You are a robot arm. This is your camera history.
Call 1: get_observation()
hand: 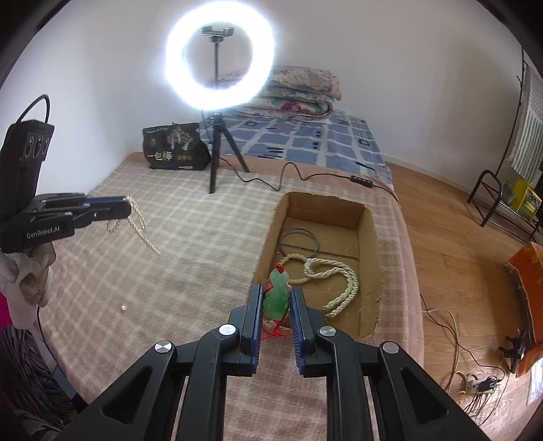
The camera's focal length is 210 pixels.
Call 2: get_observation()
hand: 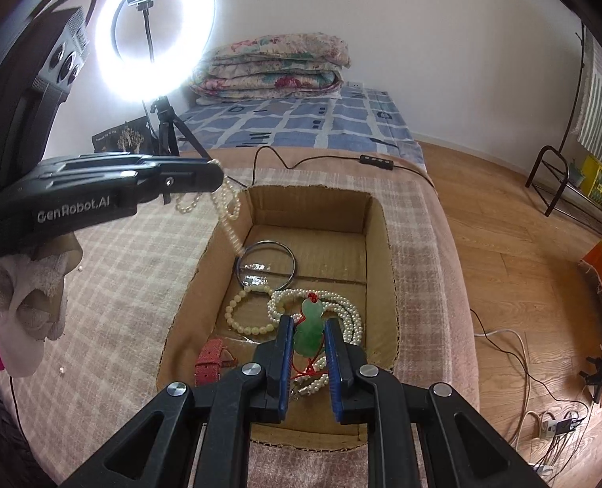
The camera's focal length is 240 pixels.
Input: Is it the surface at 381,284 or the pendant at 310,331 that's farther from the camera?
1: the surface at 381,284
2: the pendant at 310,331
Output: 1
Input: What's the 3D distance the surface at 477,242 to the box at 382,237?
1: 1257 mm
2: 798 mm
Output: 2
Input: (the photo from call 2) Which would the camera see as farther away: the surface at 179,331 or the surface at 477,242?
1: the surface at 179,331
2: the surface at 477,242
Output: 2
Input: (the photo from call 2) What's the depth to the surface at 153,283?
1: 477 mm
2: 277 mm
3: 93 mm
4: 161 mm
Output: 2
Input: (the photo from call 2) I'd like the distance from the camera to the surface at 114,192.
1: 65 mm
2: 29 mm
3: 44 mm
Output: 1
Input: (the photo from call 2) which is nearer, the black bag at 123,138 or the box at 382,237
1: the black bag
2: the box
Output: 2
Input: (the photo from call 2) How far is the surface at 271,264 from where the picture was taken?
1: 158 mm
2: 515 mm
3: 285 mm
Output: 3
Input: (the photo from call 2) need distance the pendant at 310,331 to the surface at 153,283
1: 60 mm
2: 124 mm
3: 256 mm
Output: 3
